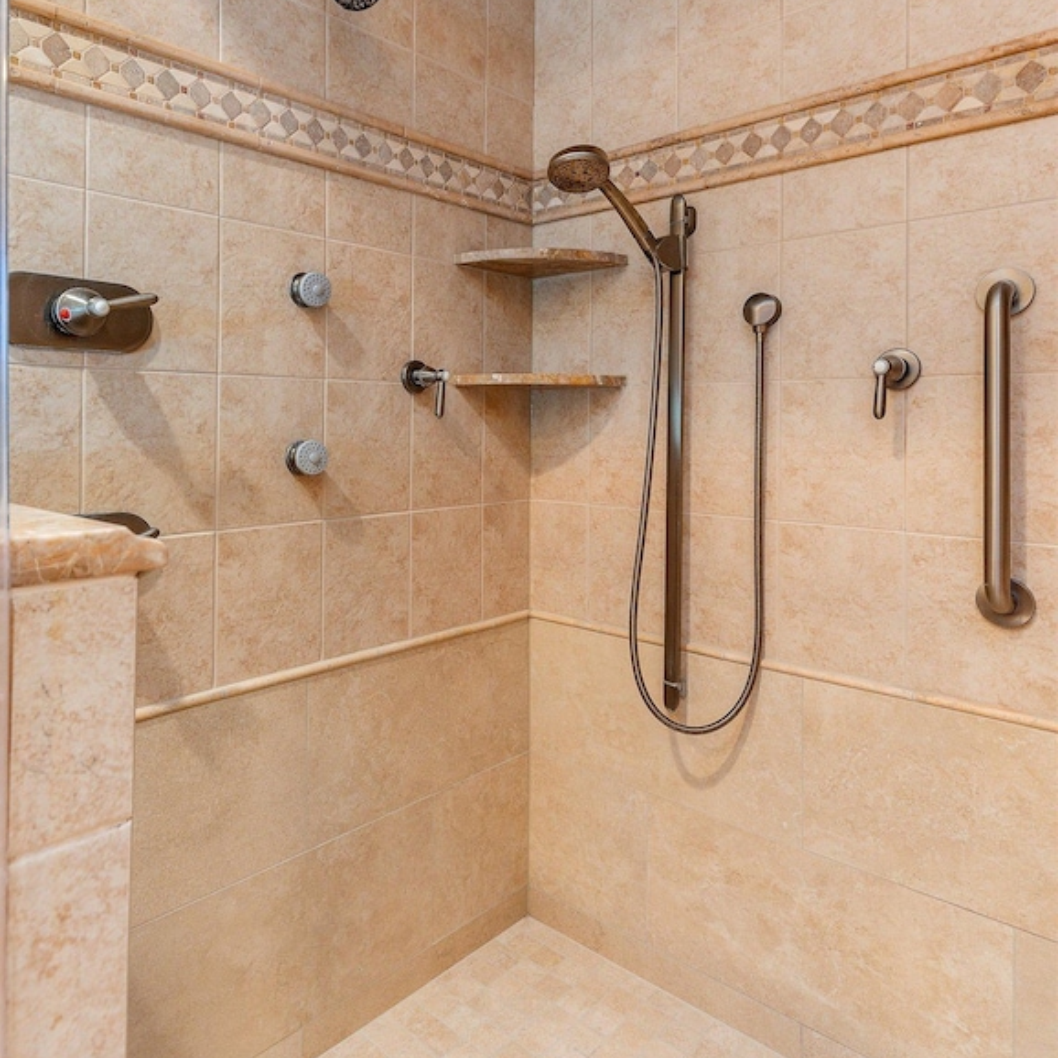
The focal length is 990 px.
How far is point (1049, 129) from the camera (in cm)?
130.6
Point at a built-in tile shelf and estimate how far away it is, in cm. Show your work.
Location: (540, 260)
Opposite edges: (456, 260), (625, 260)
Span in the image = 625 − 456 = 169 px
Physical span ≈ 28.7 cm
Distance = focal length × physical span / span in the image = 990 × 28.7 / 169 = 168.1 cm
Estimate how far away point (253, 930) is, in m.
1.452
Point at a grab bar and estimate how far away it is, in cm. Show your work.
Location: (996, 447)
Opposite edges: (1000, 271), (1000, 623)
Span in the image = 623 − 271 = 352 px
Physical span ≈ 46.4 cm
Distance = focal length × physical span / span in the image = 990 × 46.4 / 352 = 130.5 cm
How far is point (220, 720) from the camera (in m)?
1.410
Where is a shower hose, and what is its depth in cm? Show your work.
Location: (756, 531)
Opposite edges: (658, 260), (701, 733)
Span in the image = √((701 − 658)² + (733 − 260)²) = 475 px
Physical span ≈ 74.7 cm
Distance = focal length × physical span / span in the image = 990 × 74.7 / 475 = 155.7 cm
